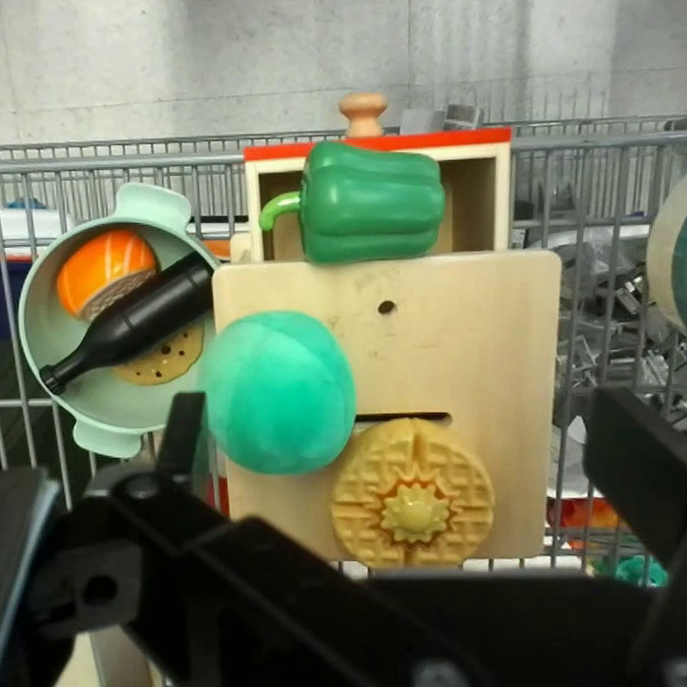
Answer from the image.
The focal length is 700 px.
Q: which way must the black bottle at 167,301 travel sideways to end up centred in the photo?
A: right
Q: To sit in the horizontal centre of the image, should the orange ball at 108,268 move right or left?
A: right
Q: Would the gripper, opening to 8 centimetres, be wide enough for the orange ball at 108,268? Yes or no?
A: yes
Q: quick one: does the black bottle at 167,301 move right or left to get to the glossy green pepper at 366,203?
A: right
